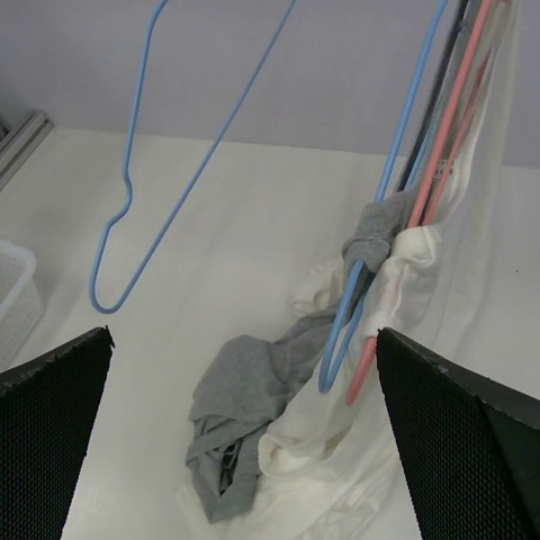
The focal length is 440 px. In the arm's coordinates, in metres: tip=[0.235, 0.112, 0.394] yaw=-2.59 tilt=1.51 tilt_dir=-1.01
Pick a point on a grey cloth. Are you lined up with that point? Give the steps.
Grey cloth: pixel (254, 376)
Where the gripper would land if lowered vertically: (293, 502)
Offset right in the picture ≈ -0.035 m
Offset up in the picture ≈ 0.127 m
Picture right, in the arm's axes = (cos(yaw), sin(yaw)) = (cos(-2.59), sin(-2.59)) = (-0.852, -0.524)
Picture up, in the arm's axes = (-sin(yaw), cos(yaw)) = (0.524, -0.852)
Move = offset right × picture right + offset up × picture up = -0.035 × (-0.852, -0.524) + 0.127 × (0.524, -0.852) = (0.096, -0.090) m
Goal = tip + move = (0.235, 0.112) + (0.096, -0.090) = (0.331, 0.022) m
Distance to move = √(0.096² + (-0.090)²) = 0.132 m
Lined up (within 0.02 m)? 0.132 ≥ 0.02, so no
